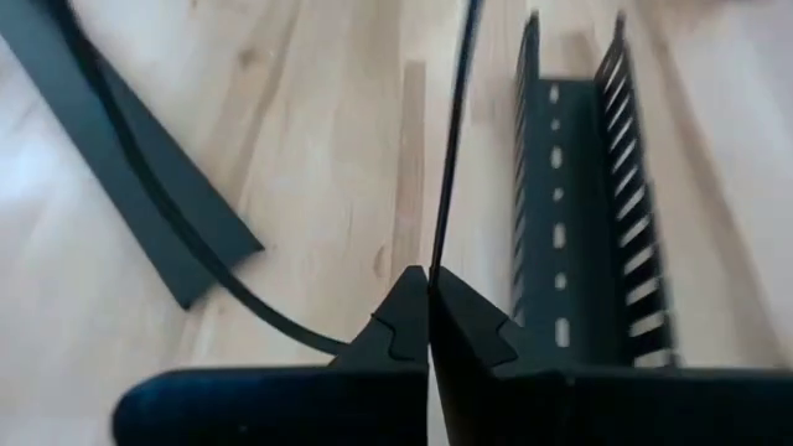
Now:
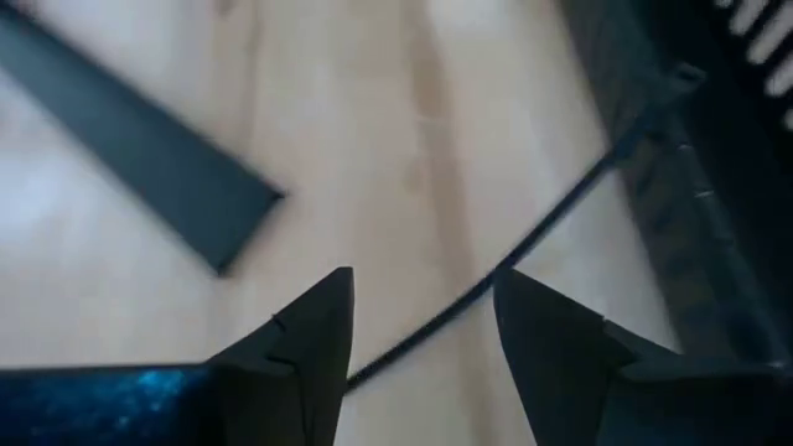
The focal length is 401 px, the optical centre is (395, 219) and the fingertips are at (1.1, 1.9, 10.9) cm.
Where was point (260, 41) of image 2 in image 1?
[272, 101]
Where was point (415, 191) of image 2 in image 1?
[377, 273]
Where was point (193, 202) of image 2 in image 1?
[176, 231]
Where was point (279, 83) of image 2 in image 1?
[280, 144]
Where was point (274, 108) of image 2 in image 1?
[271, 165]
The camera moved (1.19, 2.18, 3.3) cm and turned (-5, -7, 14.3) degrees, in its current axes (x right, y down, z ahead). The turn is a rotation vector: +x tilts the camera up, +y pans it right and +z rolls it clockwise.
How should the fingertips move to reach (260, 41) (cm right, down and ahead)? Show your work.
In image 1: (272, 101)
Lens distortion: small
Without the rotation = (272, 101) rotated by (5, 7, -14.3) degrees = (292, 95)
Shift in y = 95 − 41 = 54 px
Pixels from centre = 95 − 219 = -124 px
Depth = (focal length × move down − pixels from centre × move ahead) / shift = (401 × 2.18 − (-124) × 3.3) / 54 = (874.18 − (-409.2)) / 54 = 1283.38 / 54 = 23.8 cm
Right of the camera = (x − centre x) × depth / focal length = (260 − 395) × 23.8 / 401 = -8.0 cm
Down from the camera = (y − centre y) × depth / focal length = (41 − 219) × 23.8 / 401 = -10.6 cm
From the fingertips = (right, down, depth) − fingertips = (-8.0, -10.6, 23.8) − (1.1, 1.9, 10.9) = (-9.1, -12.5, 12.9) cm
Between the fingers? no
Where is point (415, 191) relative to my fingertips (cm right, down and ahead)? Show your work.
In image 1: (377, 273)
Lens distortion: small
Without the rotation = (377, 273) rotated by (5, 7, -14.3) degrees = (435, 235)
Shift in y = 235 − 191 = 44 px
Pixels from centre = 235 − 219 = 16 px
Depth = (focal length × move down − pixels from centre × move ahead) / shift = (401 × 2.18 − 16 × 3.3) / 44 = (874.18 − 52.8) / 44 = 821.38 / 44 = 18.7 cm
Right of the camera = (x − centre x) × depth / focal length = (415 − 395) × 18.7 / 401 = 0.9 cm
Down from the camera = (y − centre y) × depth / focal length = (191 − 219) × 18.7 / 401 = -1.3 cm
From the fingertips = (right, down, depth) − fingertips = (0.9, -1.3, 18.7) − (1.1, 1.9, 10.9) = (-0.2, -3.2, 7.8) cm
Between the fingers? no
